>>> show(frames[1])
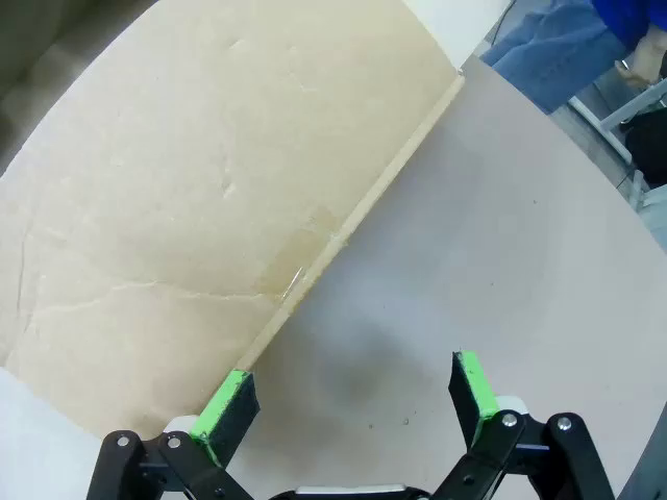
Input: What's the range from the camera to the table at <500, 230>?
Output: 28.5 cm.
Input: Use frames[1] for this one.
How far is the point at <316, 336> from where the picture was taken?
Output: I'd estimate 25.5 cm.
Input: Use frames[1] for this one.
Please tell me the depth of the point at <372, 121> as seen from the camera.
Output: 15.5 cm, roughly.
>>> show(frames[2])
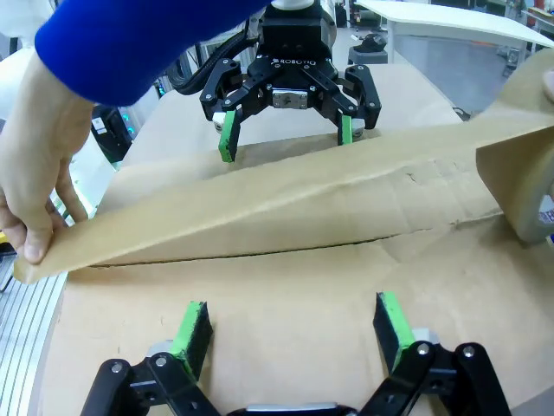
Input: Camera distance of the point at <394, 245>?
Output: Roughly 30.1 cm.
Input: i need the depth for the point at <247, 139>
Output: 47.7 cm from the camera.
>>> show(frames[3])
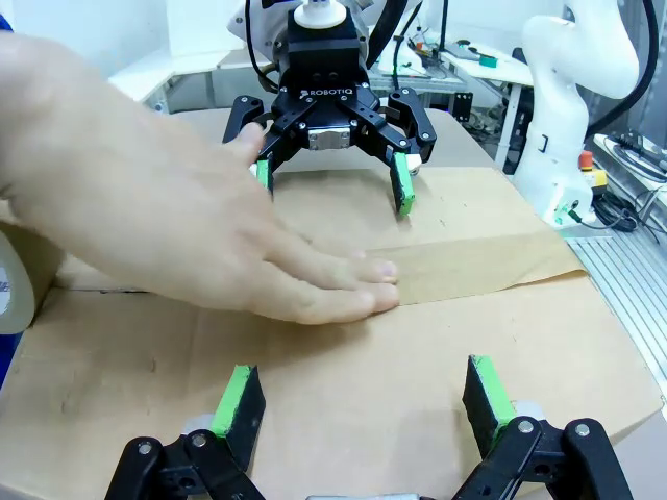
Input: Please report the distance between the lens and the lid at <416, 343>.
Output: The lid at <416, 343> sits about 16.8 cm away.
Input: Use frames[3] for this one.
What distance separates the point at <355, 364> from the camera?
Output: 15.9 cm from the camera.
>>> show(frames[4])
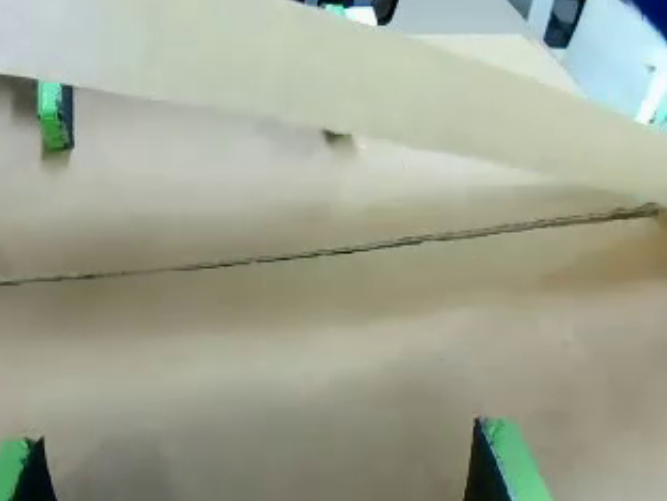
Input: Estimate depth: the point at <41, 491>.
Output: 13.7 cm from the camera.
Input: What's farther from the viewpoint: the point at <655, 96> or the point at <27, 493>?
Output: The point at <655, 96> is the farther one.
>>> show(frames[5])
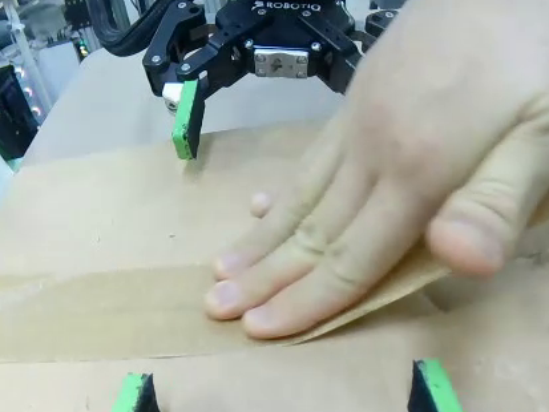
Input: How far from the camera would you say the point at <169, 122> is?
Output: About 50.0 cm from the camera.
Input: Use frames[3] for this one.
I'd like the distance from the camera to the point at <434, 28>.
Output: Roughly 215.4 cm.
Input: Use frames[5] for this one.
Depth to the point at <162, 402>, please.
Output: Its depth is about 15.9 cm.
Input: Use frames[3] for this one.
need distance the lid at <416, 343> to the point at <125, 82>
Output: ~121.8 cm
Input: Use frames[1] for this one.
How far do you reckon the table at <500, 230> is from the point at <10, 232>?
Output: Approximately 31.2 cm.
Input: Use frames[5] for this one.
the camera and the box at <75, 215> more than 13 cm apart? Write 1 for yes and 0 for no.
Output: 1
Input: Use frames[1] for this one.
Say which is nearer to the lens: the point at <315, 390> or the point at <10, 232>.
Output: Looks like the point at <10, 232>.
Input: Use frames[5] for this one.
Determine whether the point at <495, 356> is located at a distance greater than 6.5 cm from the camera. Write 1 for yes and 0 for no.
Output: 1
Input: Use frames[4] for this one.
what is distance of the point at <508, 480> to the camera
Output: Somewhere near 12.3 cm.
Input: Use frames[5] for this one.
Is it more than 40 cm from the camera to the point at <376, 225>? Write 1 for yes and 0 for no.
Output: 0
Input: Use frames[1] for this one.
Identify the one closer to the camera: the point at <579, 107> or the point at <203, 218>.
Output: Going with the point at <203, 218>.
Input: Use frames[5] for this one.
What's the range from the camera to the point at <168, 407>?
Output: 14.8 cm.
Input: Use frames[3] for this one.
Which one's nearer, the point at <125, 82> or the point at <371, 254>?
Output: The point at <371, 254> is closest.
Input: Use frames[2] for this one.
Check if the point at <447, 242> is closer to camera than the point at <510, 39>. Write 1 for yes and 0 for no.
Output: 1
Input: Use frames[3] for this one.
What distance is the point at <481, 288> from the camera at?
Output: The depth is 21.0 cm.
